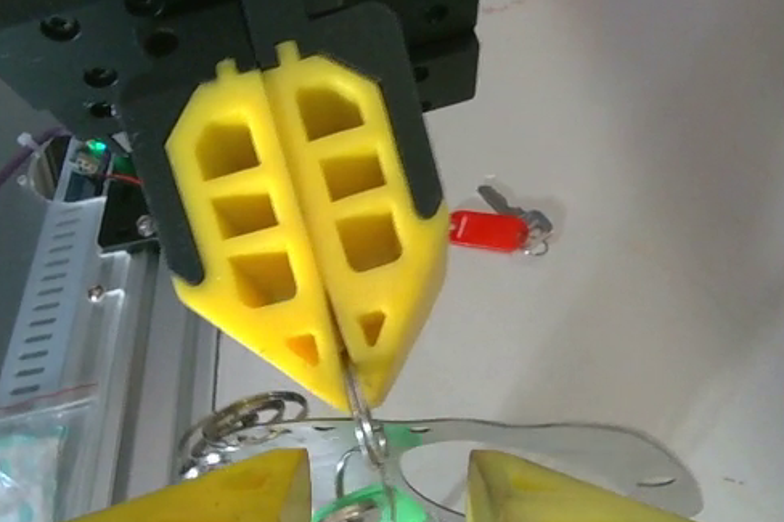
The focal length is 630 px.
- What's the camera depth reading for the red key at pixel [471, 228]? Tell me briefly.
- About 347 millimetres from the camera.
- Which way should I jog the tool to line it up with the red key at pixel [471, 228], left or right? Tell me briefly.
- Going by the photo, right.
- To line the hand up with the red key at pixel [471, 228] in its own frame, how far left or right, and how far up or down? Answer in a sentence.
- Move the gripper 46 millimetres right and 72 millimetres down.
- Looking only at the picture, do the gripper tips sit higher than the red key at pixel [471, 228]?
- No.
